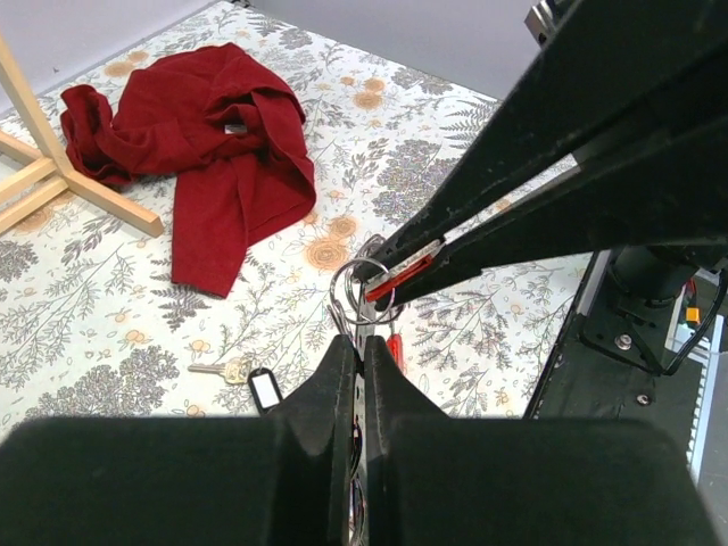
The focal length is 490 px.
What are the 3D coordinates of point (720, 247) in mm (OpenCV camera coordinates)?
(268, -19, 360)

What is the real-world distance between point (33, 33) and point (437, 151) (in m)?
0.544

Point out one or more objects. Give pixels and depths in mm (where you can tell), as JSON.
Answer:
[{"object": "table", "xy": [56, 307], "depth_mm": 445}, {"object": "red-tagged key", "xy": [403, 271], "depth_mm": 133}, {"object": "keyring", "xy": [355, 302]}]

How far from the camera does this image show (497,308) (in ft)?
1.535

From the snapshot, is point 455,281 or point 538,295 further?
point 538,295

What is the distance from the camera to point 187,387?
405 mm

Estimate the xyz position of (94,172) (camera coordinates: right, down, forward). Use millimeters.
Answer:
(-294, -110, 536)

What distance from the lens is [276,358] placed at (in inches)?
16.71

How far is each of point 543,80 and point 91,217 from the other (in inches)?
20.91

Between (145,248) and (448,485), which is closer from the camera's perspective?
(448,485)

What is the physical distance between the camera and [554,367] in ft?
1.411

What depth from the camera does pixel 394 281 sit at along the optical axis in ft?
0.437

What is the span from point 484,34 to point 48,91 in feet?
2.025

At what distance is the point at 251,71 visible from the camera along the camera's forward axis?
0.612m

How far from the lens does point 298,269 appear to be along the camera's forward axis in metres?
0.487

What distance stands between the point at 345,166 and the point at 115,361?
324mm

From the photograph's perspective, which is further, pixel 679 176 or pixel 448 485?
pixel 679 176

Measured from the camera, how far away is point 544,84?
0.093 meters
